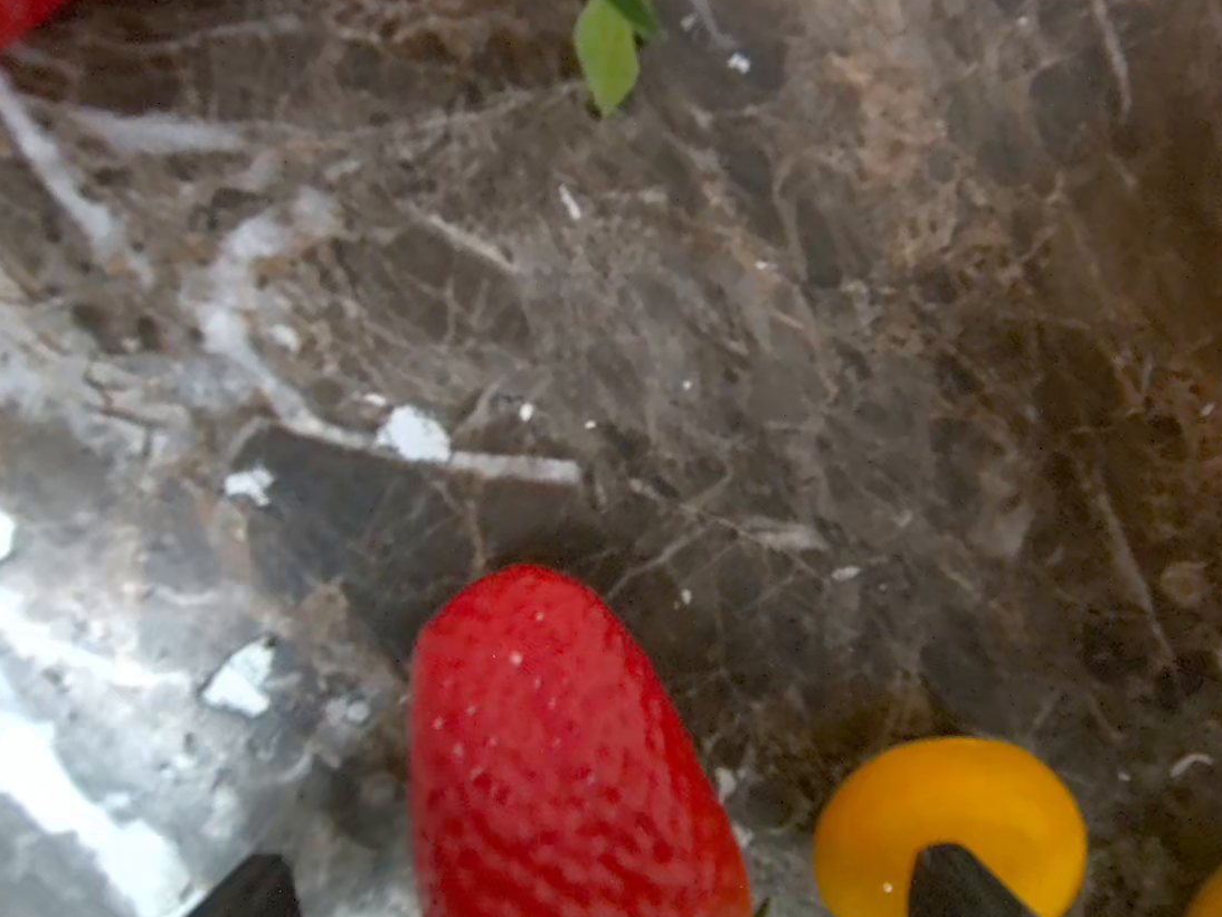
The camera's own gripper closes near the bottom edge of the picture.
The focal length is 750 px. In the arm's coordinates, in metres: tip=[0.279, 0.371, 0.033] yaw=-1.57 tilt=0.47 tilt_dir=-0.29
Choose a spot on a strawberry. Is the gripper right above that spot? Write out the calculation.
Strawberry: at (580, 876)
Going straight down, the gripper lands at: (597, 889)
Offset right in the image ≈ -0.004 m
Offset up in the image ≈ 0.007 m
Image right, in the arm's axes = (cos(yaw), sin(yaw)) = (cos(-1.57), sin(-1.57)) = (0.001, -1.000)
Image up, in the arm's axes = (-sin(yaw), cos(yaw)) = (1.000, 0.001)
Move = offset right × image right + offset up × image up = -0.004 × (0.001, -1.000) + 0.007 × (1.000, 0.001) = (0.007, 0.004) m
New position = tip + move = (0.279, 0.371) + (0.007, 0.004) = (0.286, 0.375) m
Distance to move = √(0.007² + 0.004²) = 0.008 m
Lined up (within 0.02 m)? 0.008 < 0.02, so yes
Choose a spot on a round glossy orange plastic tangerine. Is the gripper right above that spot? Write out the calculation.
Round glossy orange plastic tangerine: at (968, 792)
Going straight down, the gripper lands at: (597, 889)
Offset right in the image ≈ 0.053 m
Offset up in the image ≈ 0.006 m
Image right, in the arm's axes = (cos(yaw), sin(yaw)) = (cos(-1.57), sin(-1.57)) = (0.001, -1.000)
Image up, in the arm's axes = (-sin(yaw), cos(yaw)) = (1.000, 0.001)
Move = offset right × image right + offset up × image up = 0.053 × (0.001, -1.000) + 0.006 × (1.000, 0.001) = (0.006, -0.053) m
New position = tip + move = (0.279, 0.371) + (0.006, -0.053) = (0.285, 0.318) m
Distance to move = √(0.006² + (-0.053)²) = 0.053 m
Lined up (within 0.02 m)? 0.053 ≥ 0.02, so no
